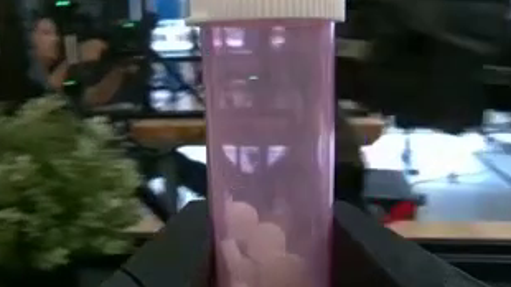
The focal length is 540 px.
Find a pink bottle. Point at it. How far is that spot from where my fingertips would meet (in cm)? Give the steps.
Where the fingertips would meet: at (282, 229), depth ≈ 10.9 cm
Pink bottle: at (267, 17), depth ≈ 8.2 cm
Forward = object depth - fingertip depth = 8.2 - 10.9 = -2.7 cm
Right of the fingertips ≈ -0.5 cm
Down from the fingertips ≈ -3.7 cm
Straight-line distance = sqrt(forward^2 + right^2 + down^2) = sqrt((-2.7)^2 + (-0.5)^2 + (-3.7)^2) = 4.6 cm
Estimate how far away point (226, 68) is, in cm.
8.5
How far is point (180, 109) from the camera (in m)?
1.904
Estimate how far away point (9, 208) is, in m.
0.423
